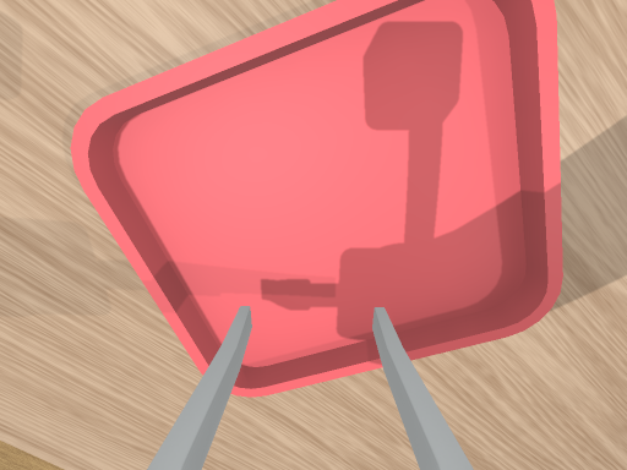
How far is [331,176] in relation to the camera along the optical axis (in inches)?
6.06

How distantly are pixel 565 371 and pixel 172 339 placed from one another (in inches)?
10.88

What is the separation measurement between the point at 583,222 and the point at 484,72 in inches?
4.12

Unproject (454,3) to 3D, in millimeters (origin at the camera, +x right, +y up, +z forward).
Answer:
(61, 100, 126)

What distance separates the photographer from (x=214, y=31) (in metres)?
0.133

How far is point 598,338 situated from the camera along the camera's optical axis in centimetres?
19.6

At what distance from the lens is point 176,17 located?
0.429 ft

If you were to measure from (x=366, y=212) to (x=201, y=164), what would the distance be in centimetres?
9.1

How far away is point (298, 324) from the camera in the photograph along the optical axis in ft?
0.623

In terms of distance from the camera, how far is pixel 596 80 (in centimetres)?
13.9

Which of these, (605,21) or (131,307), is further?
(131,307)

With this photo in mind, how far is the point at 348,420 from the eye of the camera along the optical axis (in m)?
0.228

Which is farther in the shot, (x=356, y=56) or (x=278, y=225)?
(x=278, y=225)

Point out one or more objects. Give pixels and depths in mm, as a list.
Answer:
- tray (342, 184): 155 mm

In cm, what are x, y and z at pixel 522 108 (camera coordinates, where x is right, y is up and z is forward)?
(9.7, 5.9, 13.6)

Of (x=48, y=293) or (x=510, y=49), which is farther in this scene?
(x=48, y=293)

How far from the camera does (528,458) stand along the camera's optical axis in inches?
9.58

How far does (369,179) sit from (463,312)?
0.352 feet
